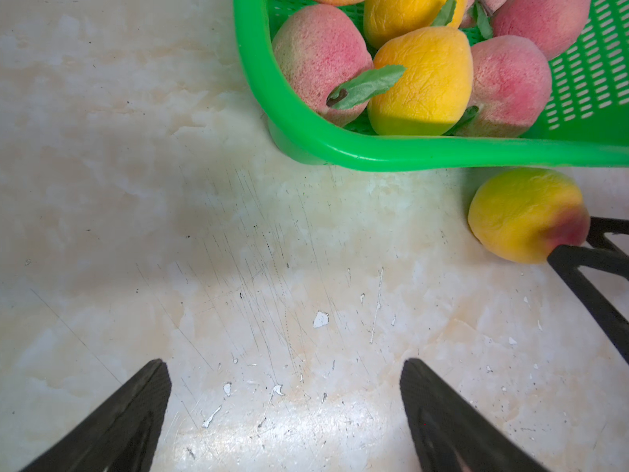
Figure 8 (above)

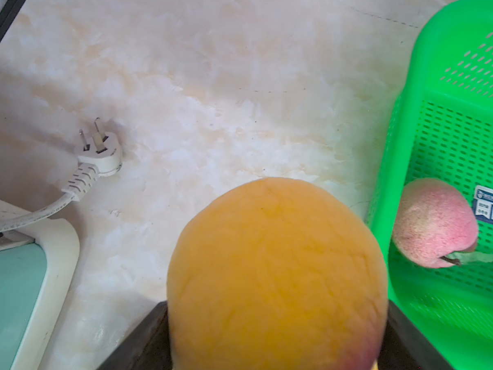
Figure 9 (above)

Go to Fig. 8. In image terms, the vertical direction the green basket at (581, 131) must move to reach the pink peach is up.
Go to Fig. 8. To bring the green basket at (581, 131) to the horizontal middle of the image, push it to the left.
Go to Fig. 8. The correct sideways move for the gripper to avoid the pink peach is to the left.
